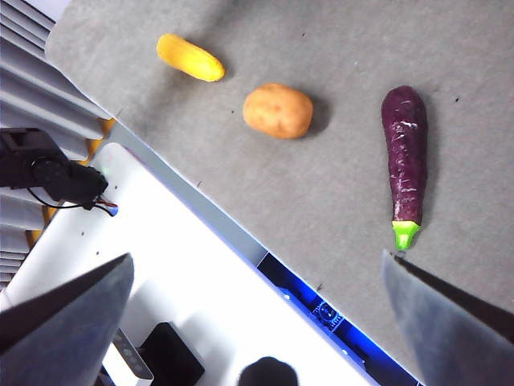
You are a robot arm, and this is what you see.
How big is the sideways gap from the hand to the eggplant at (x=405, y=157), and which way (centimeters)? Right: 14.2 cm
